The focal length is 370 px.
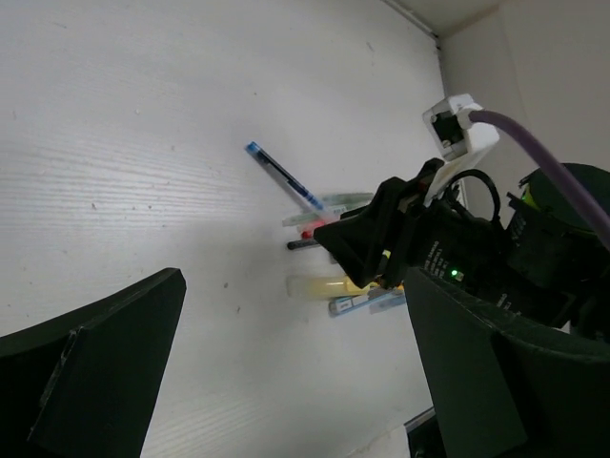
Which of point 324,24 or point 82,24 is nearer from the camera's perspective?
point 82,24

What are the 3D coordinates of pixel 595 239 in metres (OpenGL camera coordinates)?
(0.158, -0.003, -0.202)

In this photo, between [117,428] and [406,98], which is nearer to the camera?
[117,428]

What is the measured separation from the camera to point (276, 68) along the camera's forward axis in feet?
1.489

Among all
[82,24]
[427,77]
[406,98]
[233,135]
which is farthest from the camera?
[427,77]

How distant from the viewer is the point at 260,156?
0.406 m

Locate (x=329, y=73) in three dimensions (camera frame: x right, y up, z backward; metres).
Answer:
(0.030, 0.226, -0.524)

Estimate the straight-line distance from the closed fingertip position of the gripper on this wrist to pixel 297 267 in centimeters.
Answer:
27.3

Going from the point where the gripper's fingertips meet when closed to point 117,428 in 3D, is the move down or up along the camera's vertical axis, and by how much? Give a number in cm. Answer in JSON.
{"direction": "down", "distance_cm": 3.6}

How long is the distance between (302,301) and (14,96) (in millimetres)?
307

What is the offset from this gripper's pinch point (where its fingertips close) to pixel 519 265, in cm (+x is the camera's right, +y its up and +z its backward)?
(13.9, -0.3, -8.3)

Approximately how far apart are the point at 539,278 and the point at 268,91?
0.343 metres

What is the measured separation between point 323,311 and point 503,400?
0.364m

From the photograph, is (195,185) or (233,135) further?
(233,135)

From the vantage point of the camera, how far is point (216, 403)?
0.328m

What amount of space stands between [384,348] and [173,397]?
0.292 meters

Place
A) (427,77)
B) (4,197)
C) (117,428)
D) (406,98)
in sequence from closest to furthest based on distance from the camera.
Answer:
(117,428) → (4,197) → (406,98) → (427,77)

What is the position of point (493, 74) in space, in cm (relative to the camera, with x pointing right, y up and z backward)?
(40.1, 34.5, -79.9)

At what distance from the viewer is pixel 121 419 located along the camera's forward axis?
3.98 inches

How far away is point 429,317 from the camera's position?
12.3cm

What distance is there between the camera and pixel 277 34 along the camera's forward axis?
46.4 centimetres

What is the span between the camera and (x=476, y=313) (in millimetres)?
94

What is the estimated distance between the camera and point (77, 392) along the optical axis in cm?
8.2

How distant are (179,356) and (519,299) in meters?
0.265

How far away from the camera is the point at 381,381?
1.593 feet

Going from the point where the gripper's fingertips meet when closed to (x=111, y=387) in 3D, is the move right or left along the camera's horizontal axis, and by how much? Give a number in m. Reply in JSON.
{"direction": "left", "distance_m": 0.045}

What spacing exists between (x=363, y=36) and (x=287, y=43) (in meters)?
0.194
